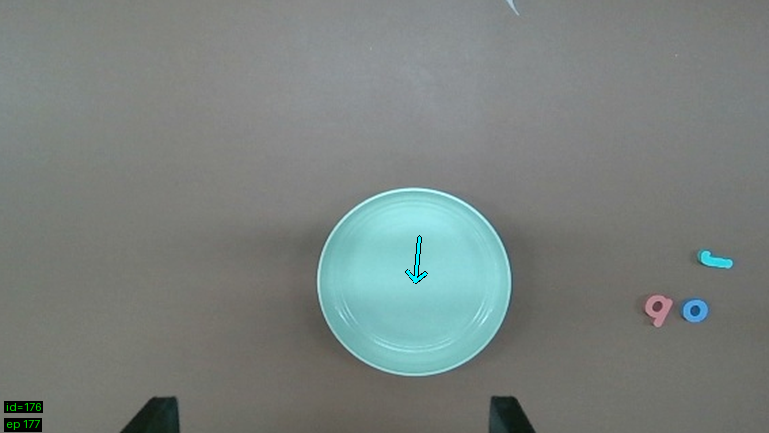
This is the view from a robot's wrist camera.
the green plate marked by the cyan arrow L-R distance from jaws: 5.9 cm to the right.
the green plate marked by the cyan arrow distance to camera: 56.1 cm.
